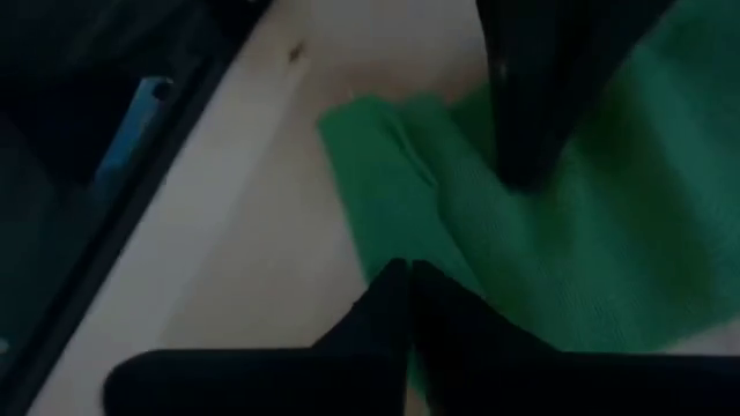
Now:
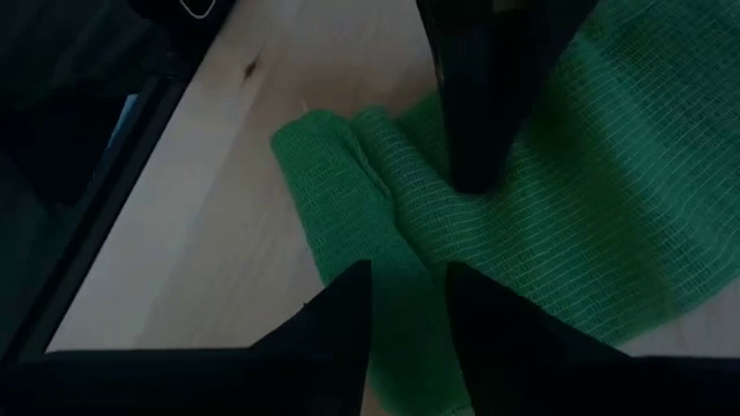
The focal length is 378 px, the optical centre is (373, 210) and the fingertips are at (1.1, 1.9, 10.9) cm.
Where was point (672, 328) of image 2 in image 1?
[720, 332]
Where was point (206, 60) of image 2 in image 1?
[248, 42]
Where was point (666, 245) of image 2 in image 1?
[715, 250]
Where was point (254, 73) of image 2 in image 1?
[300, 57]
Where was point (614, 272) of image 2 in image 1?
[663, 274]
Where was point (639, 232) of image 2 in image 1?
[688, 235]
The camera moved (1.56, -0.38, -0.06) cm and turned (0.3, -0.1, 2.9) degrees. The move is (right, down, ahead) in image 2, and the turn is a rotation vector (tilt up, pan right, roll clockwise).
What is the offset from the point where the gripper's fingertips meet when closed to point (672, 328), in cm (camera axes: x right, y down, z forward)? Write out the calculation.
In image 1: (720, 332)
Lens distortion: small
With the camera's turn undone = (720, 332) rotated by (-0.3, 0.1, -2.9) degrees = (728, 317)
Shift in x = 728 − 672 = 56 px
Pixels from centre = 728 − 373 = 355 px
Depth = (focal length × move right − pixels from centre × move ahead) ÷ shift = (378 × 1.56 − 355 × (-0.06)) ÷ 56 = (589.68 − (-21.3)) ÷ 56 = 610.98 ÷ 56 = 10.9 cm
Right of the camera ≈ 8.8 cm
Down from the camera ≈ 3.5 cm
Offset = (right, down, depth) − fingertips = (8.8, 3.5, 10.9) − (1.1, 1.9, 10.9) = (7.7, 1.6, 0.0) cm
Between the fingers? no
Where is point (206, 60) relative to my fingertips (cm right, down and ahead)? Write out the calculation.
In image 1: (248, 42)
Lens distortion: small
With the camera's turn undone = (248, 42) rotated by (-0.3, 0.1, -2.9) degrees = (241, 51)
Shift in x = 241 − 206 = 35 px
Pixels from centre = 241 − 373 = -132 px
Depth = (focal length × move right − pixels from centre × move ahead) ÷ shift = (378 × 1.56 − (-132) × (-0.06)) ÷ 35 = (589.68 − 7.92) ÷ 35 = 581.76 ÷ 35 = 16.6 cm
Right of the camera = (x − centre x) × depth ÷ focal length = (206 − 373) × 16.6 ÷ 378 = -7.3 cm
Down from the camera = (y − centre y) × depth ÷ focal length = (60 − 210) × 16.6 ÷ 378 = -6.6 cm
Offset = (right, down, depth) − fingertips = (-7.3, -6.6, 16.6) − (1.1, 1.9, 10.9) = (-8.4, -8.5, 5.7) cm
Between the fingers? no
